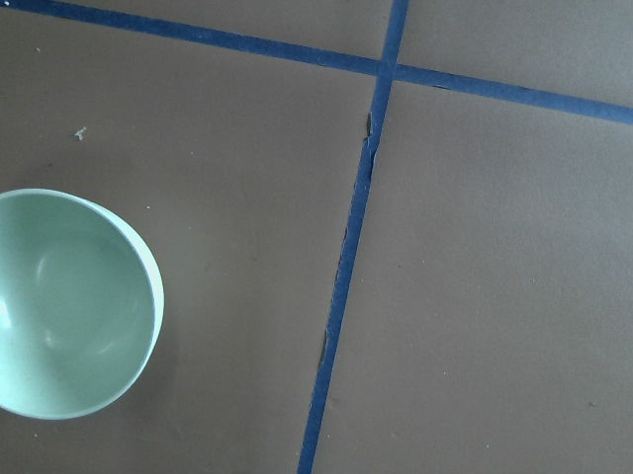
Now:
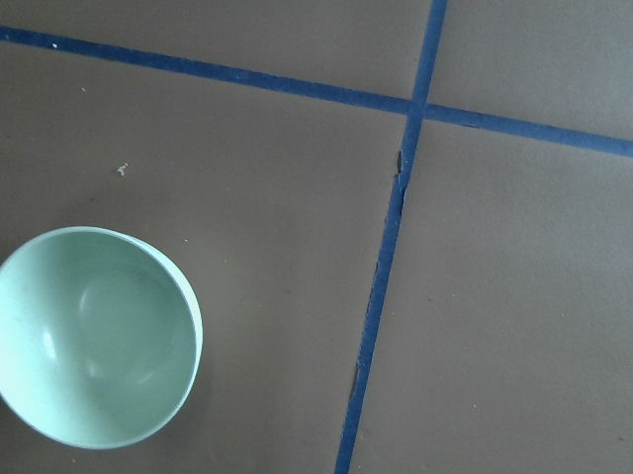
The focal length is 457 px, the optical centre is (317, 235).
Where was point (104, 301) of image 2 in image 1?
[63, 270]
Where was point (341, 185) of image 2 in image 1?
[309, 148]
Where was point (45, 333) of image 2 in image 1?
[2, 302]
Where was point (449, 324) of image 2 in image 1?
[419, 291]
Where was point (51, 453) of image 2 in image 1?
[14, 428]
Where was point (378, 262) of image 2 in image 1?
[347, 228]
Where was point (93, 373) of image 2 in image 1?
[52, 344]
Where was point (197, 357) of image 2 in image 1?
[157, 324]
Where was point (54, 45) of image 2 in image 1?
[7, 3]
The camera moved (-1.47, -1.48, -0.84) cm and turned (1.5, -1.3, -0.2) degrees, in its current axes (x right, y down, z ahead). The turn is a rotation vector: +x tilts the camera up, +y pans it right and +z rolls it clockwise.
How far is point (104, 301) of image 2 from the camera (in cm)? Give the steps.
Same point in image 1: (63, 270)
Lens distortion: small
Without the rotation = (63, 270) rotated by (-1.5, 1.3, 0.2) degrees = (76, 281)
Shift in x = 76 − 104 = -28 px
Pixels from centre = 76 − 317 = -241 px
Depth = (focal length × move right − pixels from centre × move ahead) / shift = (457 × (-1.47) − (-241) × (-0.84)) / (-28) = (-671.79 − 202.44) / (-28) = -874.23 / (-28) = 31.2 cm
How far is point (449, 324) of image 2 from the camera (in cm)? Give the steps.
Same point in image 1: (419, 291)
Lens distortion: small
Without the rotation = (419, 291) rotated by (-1.5, 1.3, 0.2) degrees = (430, 304)
Shift in y = 304 − 324 = -20 px
Pixels from centre = 304 − 235 = 69 px
Depth = (focal length × move down − pixels from centre × move ahead) / shift = (457 × (-1.48) − 69 × (-0.84)) / (-20) = (-676.36 − (-57.96)) / (-20) = -618.4 / (-20) = 30.9 cm
